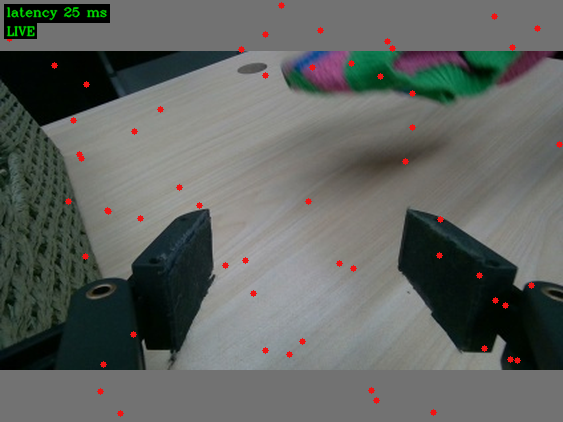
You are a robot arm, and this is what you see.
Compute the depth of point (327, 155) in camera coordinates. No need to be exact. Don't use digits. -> Twenty-eight centimetres.
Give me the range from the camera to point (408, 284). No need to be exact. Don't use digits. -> Eighteen centimetres.
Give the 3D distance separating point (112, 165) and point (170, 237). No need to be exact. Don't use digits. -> Twenty-nine centimetres.
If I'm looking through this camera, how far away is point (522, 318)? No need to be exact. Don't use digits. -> Six centimetres.
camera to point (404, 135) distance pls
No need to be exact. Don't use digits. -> Twenty-nine centimetres.
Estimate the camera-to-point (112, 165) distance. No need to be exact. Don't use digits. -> Thirty-one centimetres.
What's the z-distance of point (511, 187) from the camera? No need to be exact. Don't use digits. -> Twenty-two centimetres.
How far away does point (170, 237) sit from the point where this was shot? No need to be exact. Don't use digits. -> Eight centimetres.
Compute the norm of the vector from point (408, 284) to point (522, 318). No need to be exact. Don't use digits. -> Twelve centimetres.
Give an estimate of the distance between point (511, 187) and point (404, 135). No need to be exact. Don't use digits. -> Ten centimetres.
